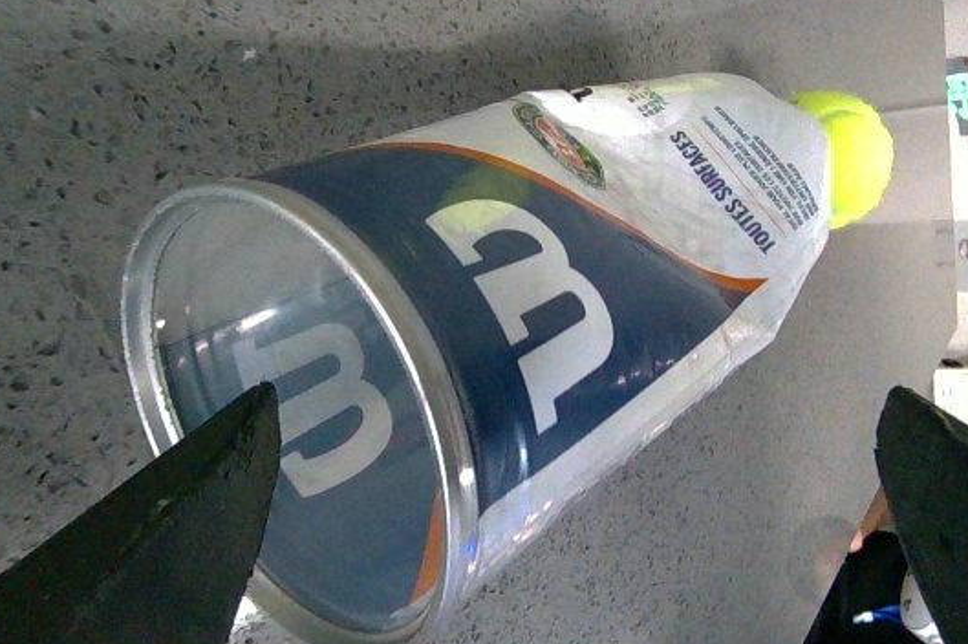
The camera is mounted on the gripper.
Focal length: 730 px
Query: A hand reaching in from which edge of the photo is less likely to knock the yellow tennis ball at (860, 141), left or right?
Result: left
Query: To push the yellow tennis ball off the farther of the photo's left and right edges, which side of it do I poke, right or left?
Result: right
